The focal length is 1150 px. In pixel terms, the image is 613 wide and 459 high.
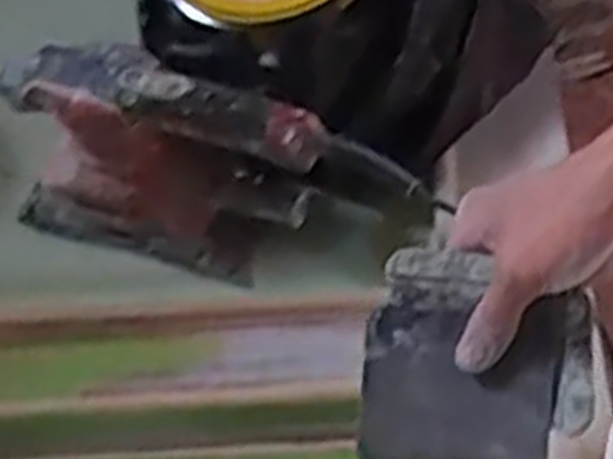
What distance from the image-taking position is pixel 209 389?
2.658 feet

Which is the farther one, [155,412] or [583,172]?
[155,412]

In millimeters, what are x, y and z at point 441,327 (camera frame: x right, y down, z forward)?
(76, 55, 638)

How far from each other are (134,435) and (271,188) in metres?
0.204

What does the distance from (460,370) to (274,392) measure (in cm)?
20.9

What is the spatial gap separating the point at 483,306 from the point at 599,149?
0.341ft

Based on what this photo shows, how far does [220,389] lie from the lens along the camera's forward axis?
0.810 m

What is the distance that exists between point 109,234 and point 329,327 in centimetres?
18.8

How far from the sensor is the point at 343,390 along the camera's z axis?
0.800 meters

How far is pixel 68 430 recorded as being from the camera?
0.802 metres

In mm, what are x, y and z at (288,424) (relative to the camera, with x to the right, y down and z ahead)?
(-12, 135, 794)

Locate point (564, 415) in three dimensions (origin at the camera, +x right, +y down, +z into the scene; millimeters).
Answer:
(142, 102, 619)

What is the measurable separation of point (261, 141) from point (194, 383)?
176 millimetres

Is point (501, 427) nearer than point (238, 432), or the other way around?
point (501, 427)

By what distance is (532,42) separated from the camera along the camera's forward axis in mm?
911

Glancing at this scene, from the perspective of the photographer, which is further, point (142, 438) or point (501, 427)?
point (142, 438)

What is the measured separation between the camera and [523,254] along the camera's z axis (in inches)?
23.14

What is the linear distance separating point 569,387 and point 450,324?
0.074 metres

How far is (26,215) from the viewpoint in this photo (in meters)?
0.924

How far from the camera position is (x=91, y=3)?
1179 millimetres

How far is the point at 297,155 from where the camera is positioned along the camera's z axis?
2.545 ft
